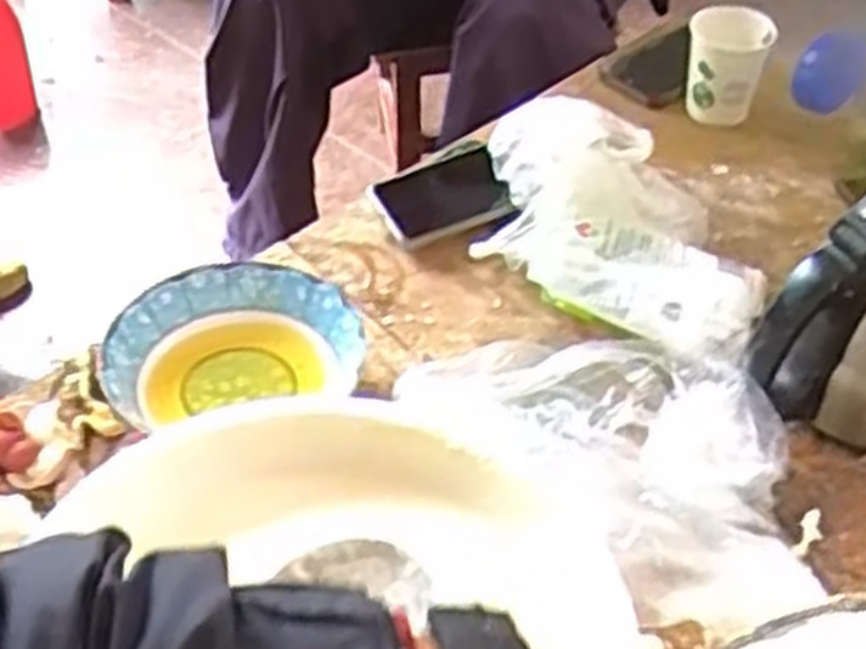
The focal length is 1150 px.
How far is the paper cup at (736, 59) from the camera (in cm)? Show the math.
Endpoints: (730, 5), (730, 127)
Real size ≈ 10.8 cm
Size in the image = 127 - 5 = 122 px
Distance from the camera = focal length * real size / size in the image = 1150 * 10.8 / 122 = 101.8 cm
